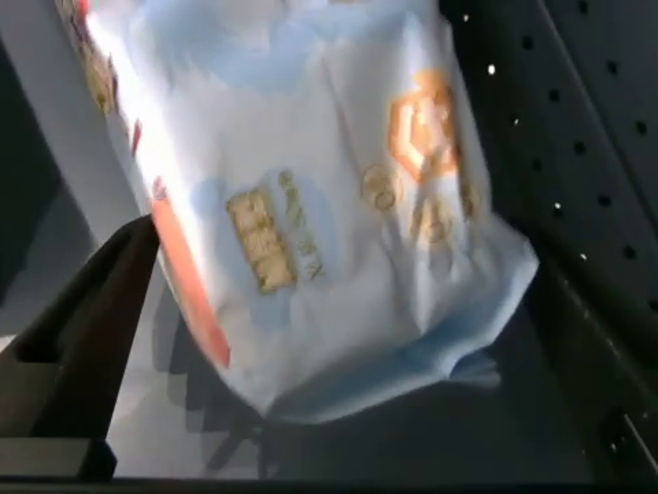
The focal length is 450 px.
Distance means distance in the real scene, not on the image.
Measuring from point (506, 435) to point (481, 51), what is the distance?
0.17 m

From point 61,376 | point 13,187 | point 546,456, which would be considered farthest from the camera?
point 546,456

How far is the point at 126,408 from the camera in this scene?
15.9 cm

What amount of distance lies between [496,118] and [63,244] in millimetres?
187

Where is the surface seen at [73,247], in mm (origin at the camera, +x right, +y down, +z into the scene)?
(-94, 0, 157)

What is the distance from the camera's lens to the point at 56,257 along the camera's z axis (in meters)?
0.15

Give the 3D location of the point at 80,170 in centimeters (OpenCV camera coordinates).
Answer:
(-9.3, -2.9, 16.0)

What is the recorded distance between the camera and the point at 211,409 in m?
0.17

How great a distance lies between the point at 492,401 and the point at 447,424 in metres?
0.02

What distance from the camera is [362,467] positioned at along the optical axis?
18.0cm

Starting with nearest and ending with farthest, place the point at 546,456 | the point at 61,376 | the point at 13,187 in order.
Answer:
the point at 61,376, the point at 13,187, the point at 546,456

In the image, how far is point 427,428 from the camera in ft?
0.63

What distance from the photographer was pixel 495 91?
200 mm

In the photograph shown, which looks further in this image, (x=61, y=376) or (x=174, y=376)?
(x=174, y=376)

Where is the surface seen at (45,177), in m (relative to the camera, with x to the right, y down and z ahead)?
(-0.104, -0.026, 0.156)

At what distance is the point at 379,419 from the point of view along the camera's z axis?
0.606 feet

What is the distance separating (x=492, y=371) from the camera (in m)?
0.20

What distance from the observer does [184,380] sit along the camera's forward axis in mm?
165

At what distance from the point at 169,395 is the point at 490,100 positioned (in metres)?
0.18

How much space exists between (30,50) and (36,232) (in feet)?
0.23

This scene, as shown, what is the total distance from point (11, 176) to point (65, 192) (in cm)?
1.9

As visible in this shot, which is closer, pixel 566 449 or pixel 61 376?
pixel 61 376
